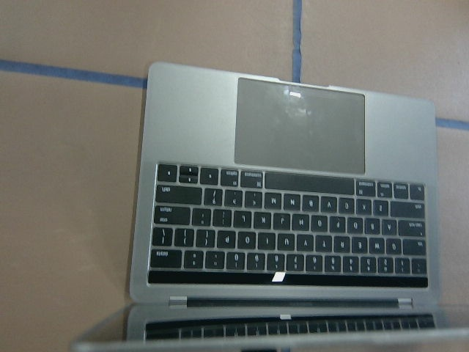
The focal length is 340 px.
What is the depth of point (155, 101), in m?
0.313
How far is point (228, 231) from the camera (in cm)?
31.1
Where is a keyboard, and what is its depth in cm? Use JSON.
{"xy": [230, 225], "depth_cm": 31.2}
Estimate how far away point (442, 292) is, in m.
0.357
